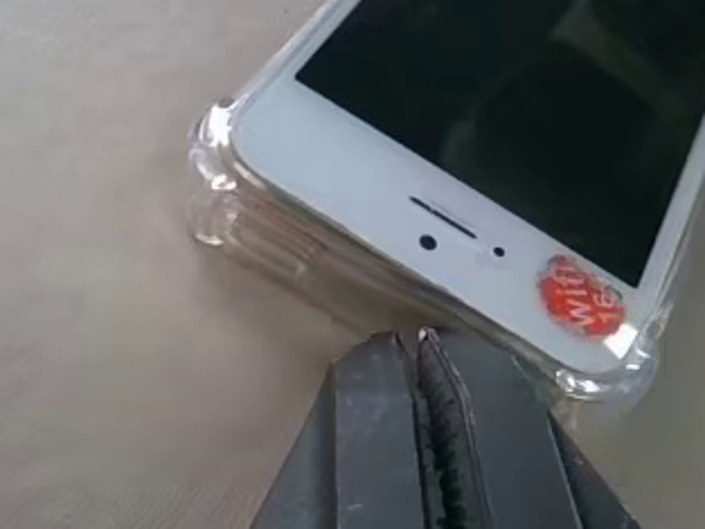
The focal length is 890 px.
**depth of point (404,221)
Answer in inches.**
Somewhere near 4.3 in.

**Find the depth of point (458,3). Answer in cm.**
It's about 13.1 cm away.

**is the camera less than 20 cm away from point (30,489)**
yep

